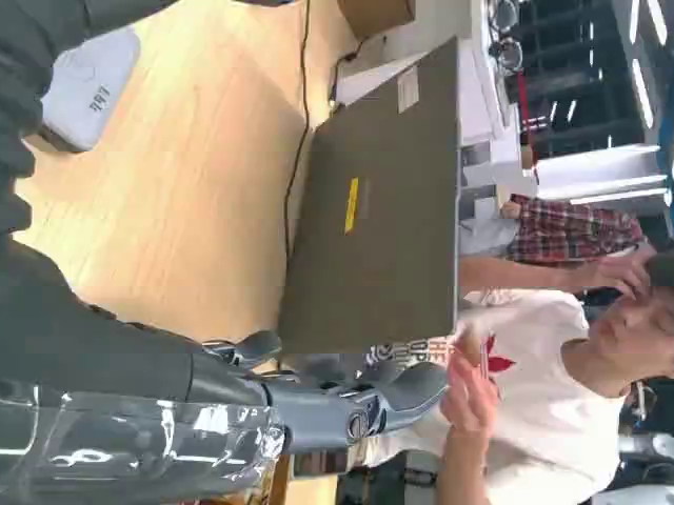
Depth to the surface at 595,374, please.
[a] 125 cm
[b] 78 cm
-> b
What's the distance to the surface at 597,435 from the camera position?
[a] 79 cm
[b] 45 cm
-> a
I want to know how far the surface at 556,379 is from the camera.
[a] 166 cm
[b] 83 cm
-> b
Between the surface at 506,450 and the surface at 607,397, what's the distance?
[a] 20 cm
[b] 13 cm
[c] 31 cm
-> a
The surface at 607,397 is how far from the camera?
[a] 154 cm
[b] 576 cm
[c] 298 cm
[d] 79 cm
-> d
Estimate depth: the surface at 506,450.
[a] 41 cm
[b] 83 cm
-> b
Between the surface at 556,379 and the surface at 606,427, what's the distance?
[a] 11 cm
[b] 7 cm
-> a
